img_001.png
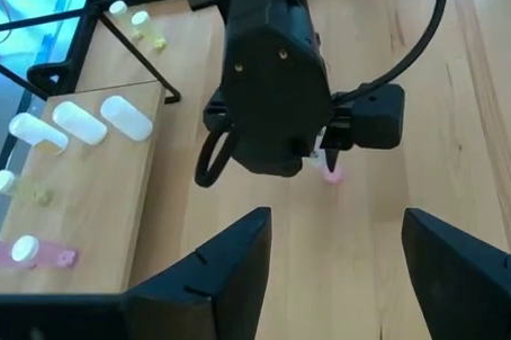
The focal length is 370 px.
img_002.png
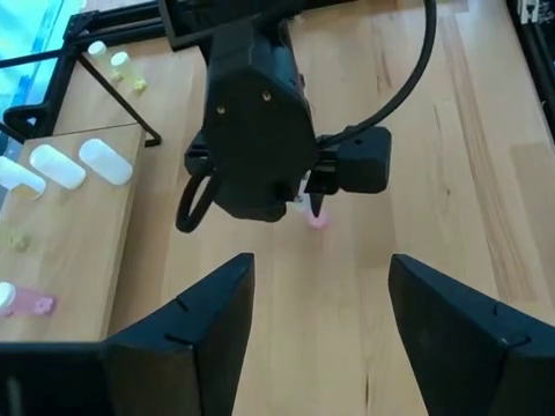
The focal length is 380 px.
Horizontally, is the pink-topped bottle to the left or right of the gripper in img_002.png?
left
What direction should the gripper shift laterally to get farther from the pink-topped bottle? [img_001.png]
right
